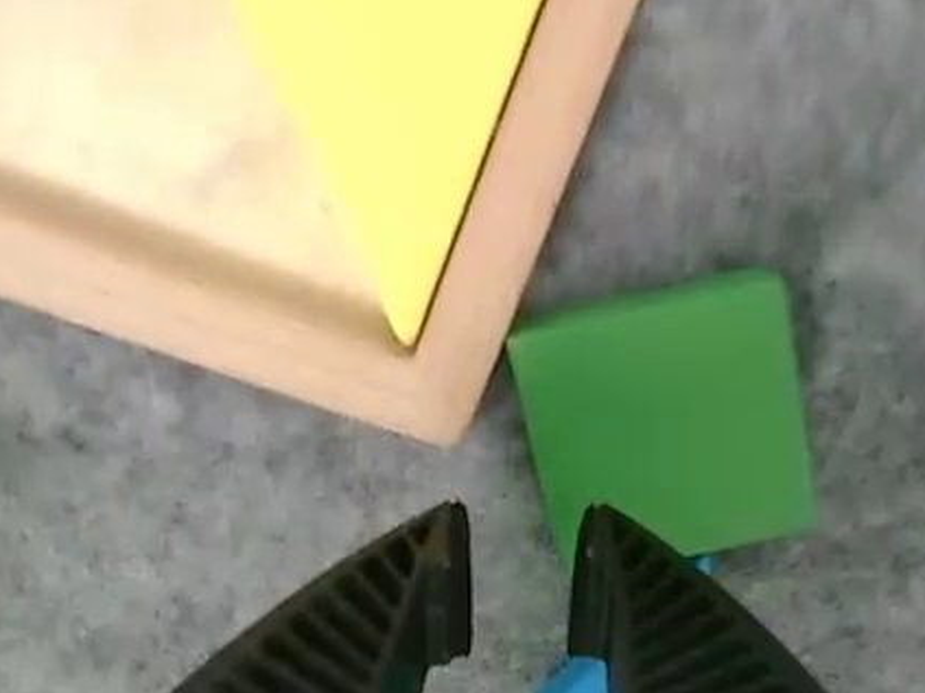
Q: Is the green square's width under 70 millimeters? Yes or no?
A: yes
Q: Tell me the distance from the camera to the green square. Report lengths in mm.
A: 127 millimeters
